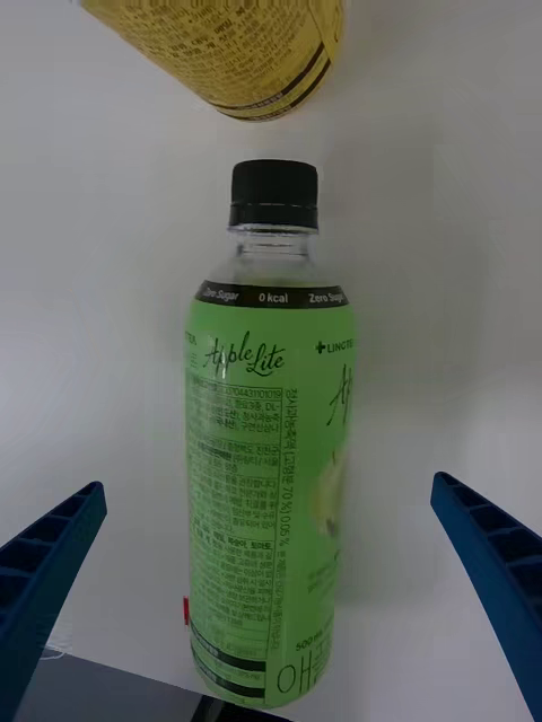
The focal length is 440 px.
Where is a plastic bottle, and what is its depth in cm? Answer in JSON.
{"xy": [270, 362], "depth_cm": 13.7}
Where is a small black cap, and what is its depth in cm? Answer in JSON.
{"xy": [254, 192], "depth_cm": 14.3}
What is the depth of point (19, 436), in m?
0.260
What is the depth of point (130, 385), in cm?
22.9
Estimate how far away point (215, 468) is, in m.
0.152
